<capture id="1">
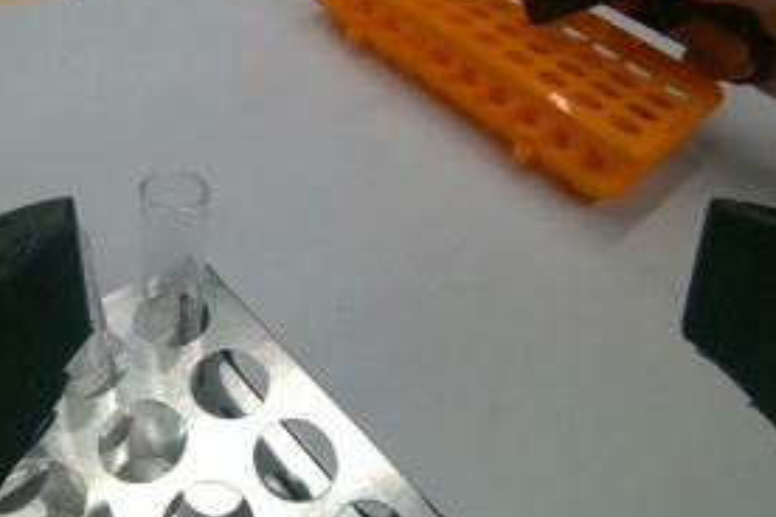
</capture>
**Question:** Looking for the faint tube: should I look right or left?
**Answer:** left

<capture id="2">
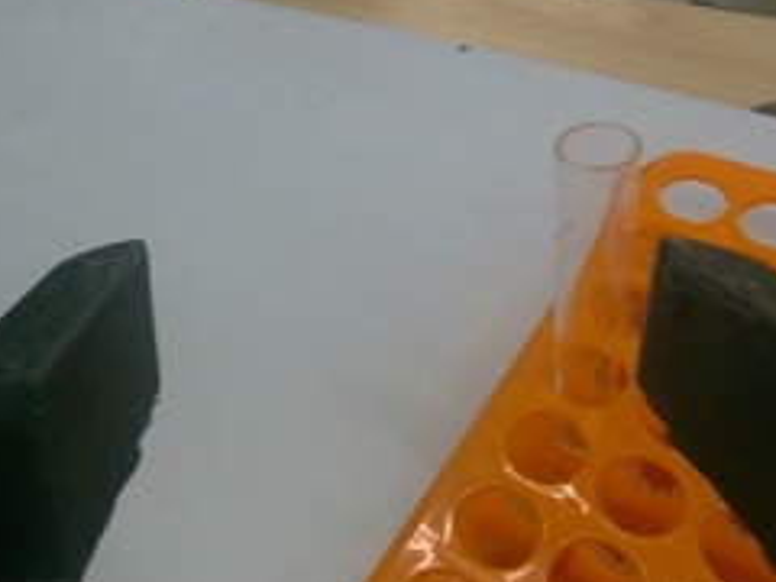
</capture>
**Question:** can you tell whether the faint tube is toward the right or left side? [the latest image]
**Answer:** right

